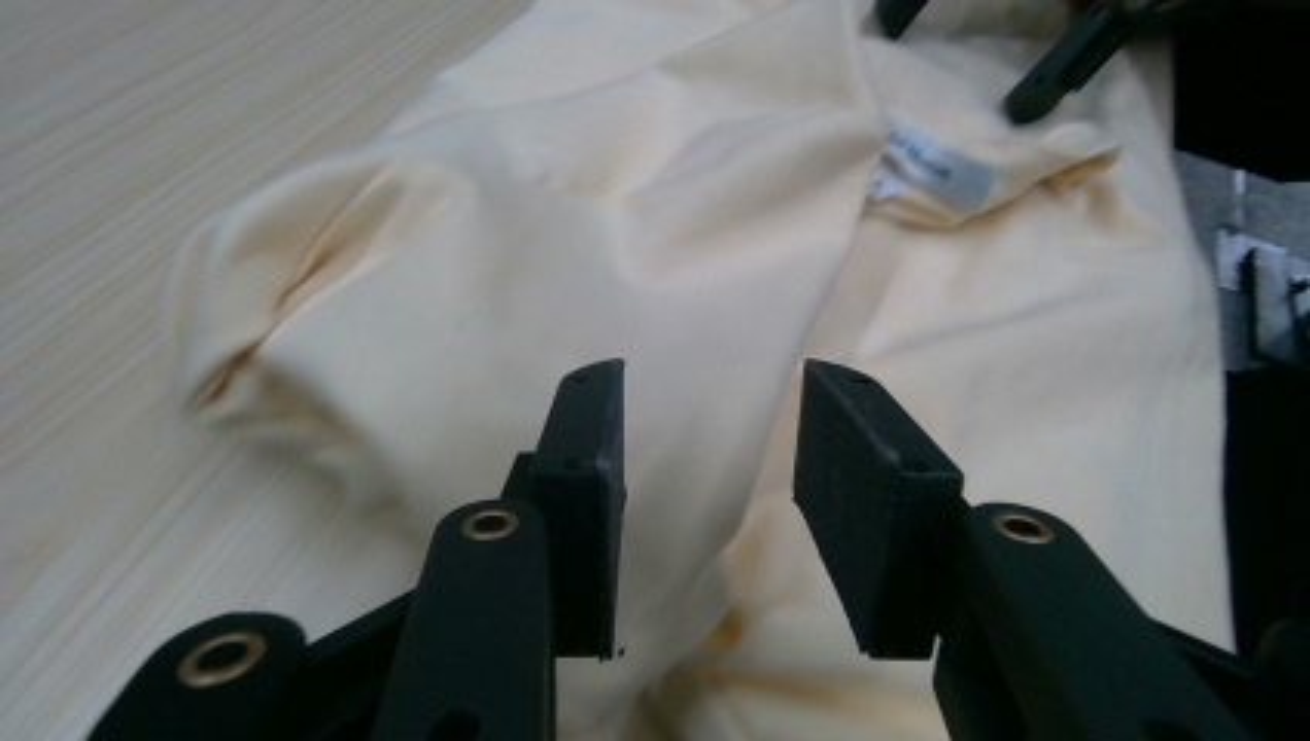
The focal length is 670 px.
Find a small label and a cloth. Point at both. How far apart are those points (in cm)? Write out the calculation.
Small label: at (956, 177), depth ≈ 23.1 cm
Cloth: at (712, 192), depth ≈ 19.4 cm
Offset across the image ≈ 8.9 cm
Depth offset = 23.1 - 19.4 = 3.7 cm
Distance = sqrt(offset across the image^2 + depth offset^2) = sqrt(8.9^2 + 3.7^2) = 9.6 cm
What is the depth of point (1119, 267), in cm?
21.8
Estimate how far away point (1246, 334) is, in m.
1.16
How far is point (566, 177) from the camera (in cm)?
20.1
